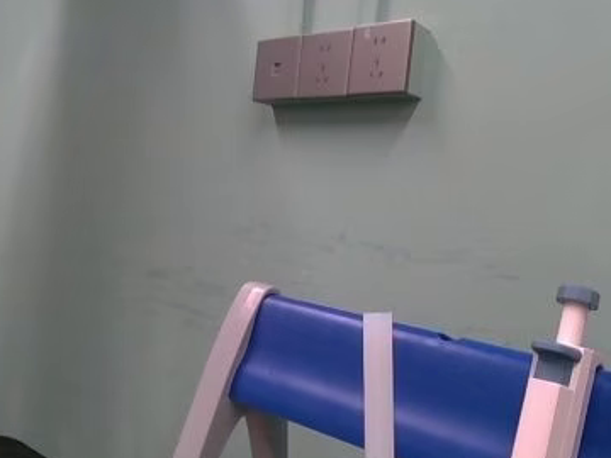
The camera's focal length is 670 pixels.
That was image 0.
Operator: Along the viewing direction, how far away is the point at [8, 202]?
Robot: ~61.7 in
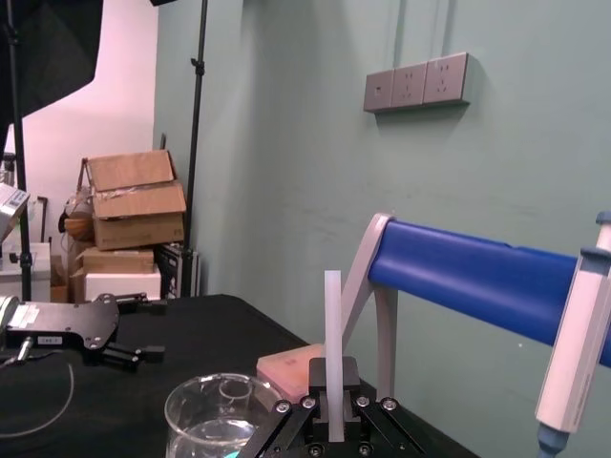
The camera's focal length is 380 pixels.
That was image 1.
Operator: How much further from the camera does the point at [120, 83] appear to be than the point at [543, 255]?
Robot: ~84.4 in
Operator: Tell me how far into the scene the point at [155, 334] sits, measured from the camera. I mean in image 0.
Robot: ~45.1 in
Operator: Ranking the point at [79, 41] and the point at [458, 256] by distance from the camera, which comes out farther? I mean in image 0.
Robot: the point at [79, 41]
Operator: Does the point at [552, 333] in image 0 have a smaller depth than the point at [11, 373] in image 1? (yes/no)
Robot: no
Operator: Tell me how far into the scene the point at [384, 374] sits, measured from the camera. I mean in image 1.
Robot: ~18.8 in
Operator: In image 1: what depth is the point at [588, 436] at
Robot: ~22.7 in
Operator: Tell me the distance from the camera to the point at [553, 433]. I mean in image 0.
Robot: ~10.3 in
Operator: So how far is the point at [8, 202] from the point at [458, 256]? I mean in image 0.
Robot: ~46.5 in
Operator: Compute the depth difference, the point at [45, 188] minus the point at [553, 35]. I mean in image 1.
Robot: ~66.7 in
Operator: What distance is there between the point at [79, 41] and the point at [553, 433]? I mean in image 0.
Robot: ~53.2 in
